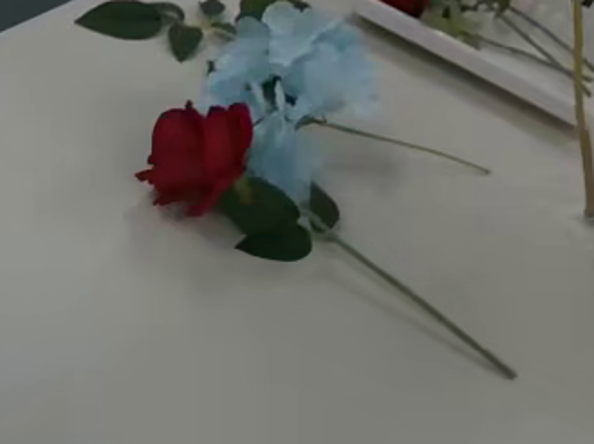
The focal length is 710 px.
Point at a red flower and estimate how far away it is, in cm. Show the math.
Pixel: (188, 157)
Edge pixels: (151, 140), (243, 167)
Size in the image = √((243 − 151)² + (167 − 140)²) = 96 px
True size ≈ 6.3 cm
Depth = focal length × true size ÷ size in the image = 710 × 6.3 ÷ 96 = 46.6 cm
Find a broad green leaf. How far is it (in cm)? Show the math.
Pixel: (116, 17)
Edge pixels: (78, 19), (165, 19)
Size in the image = 165 − 78 = 87 px
True size ≈ 7.8 cm
Depth = focal length × true size ÷ size in the image = 710 × 7.8 ÷ 87 = 63.7 cm
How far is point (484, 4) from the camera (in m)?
0.967
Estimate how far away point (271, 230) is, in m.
0.514
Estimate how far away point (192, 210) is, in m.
0.488
